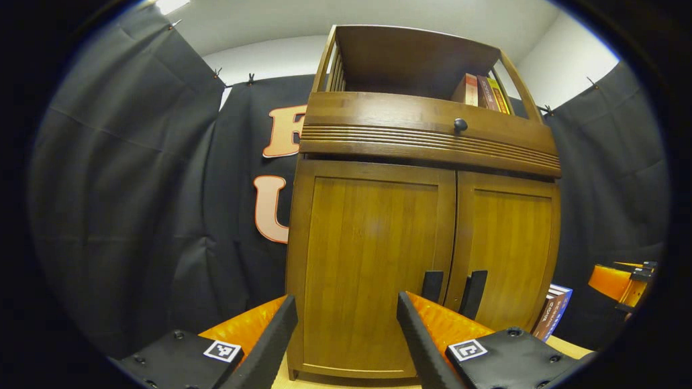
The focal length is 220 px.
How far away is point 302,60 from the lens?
1348mm

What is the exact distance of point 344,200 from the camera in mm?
361

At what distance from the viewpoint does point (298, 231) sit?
356 millimetres

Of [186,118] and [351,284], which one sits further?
[186,118]

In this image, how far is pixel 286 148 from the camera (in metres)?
0.89

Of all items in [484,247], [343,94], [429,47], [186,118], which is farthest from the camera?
[186,118]

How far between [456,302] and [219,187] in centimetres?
103.9

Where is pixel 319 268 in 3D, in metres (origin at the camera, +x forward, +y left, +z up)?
(0.345, 0.046, -0.144)

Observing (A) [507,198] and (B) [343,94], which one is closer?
(A) [507,198]

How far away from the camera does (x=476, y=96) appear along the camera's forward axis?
0.50 meters

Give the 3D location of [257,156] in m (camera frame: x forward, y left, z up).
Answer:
(0.936, 0.416, 0.205)

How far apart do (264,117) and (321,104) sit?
2.394 feet

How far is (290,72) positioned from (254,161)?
85.9 cm

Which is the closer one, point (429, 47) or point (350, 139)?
point (350, 139)

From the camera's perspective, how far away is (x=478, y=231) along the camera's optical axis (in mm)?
324

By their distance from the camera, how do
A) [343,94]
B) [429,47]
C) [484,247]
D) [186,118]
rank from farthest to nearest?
[186,118], [429,47], [343,94], [484,247]

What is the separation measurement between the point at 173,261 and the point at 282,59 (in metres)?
1.80

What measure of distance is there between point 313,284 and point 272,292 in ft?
2.29

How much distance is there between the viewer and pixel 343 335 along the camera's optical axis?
323 mm

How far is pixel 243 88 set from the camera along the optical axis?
1.06 m

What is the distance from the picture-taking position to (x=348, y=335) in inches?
12.68

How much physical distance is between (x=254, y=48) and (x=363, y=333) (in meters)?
2.60

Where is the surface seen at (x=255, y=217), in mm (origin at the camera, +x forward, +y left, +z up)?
(891, 403, -115)
